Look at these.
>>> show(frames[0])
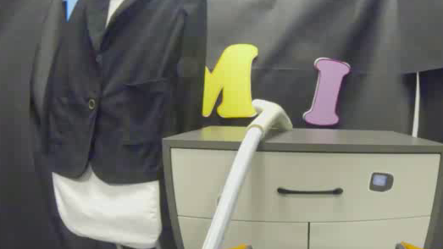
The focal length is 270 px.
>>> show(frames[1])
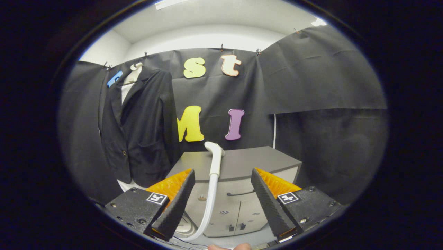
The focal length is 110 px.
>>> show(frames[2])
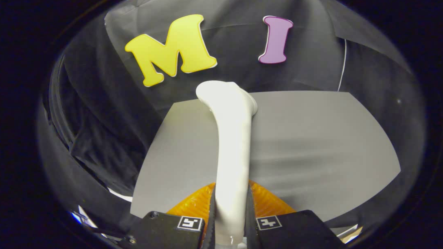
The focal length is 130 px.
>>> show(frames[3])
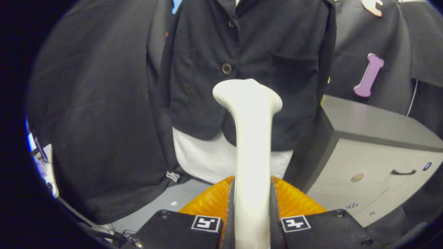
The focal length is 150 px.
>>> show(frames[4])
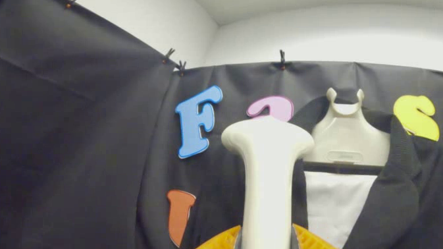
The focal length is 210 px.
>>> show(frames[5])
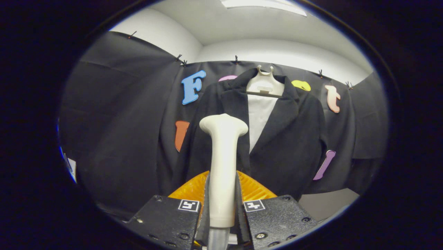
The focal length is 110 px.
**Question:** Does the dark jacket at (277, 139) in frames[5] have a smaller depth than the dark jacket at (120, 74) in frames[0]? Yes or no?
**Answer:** Yes.

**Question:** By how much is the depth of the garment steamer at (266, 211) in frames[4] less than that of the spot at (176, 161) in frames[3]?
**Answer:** 123.7 cm.

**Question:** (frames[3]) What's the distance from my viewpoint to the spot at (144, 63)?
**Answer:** 89.2 cm.

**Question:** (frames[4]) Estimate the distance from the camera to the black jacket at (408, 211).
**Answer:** 13.6 cm.

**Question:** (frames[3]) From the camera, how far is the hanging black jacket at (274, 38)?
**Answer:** 25.1 cm.

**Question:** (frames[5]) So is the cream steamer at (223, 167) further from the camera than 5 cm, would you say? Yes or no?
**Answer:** Yes.

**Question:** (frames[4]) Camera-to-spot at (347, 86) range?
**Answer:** 74.8 cm.

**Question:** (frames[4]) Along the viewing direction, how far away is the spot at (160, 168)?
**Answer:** 91.0 cm.

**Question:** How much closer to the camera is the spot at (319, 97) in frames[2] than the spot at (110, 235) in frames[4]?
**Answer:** 44.9 cm.

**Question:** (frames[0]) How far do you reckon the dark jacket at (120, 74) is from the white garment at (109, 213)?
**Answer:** 35.7 cm.

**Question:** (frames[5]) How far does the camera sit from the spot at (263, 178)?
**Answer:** 23.2 cm.

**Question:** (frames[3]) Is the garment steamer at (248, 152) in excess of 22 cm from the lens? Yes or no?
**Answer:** No.

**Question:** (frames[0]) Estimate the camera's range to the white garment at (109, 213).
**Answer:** 58.5 cm.

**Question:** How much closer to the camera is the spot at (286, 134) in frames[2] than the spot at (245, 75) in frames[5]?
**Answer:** 15.5 cm.

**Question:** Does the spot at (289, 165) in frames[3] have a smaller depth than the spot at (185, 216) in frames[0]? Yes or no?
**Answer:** Yes.

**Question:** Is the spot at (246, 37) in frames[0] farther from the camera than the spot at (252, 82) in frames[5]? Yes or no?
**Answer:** Yes.

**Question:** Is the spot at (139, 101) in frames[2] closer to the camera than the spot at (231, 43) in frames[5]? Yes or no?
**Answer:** Yes.

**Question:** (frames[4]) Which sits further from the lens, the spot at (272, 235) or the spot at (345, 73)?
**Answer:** The spot at (345, 73).

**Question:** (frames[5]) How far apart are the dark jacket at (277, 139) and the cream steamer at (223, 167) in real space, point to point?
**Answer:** 18.0 cm.

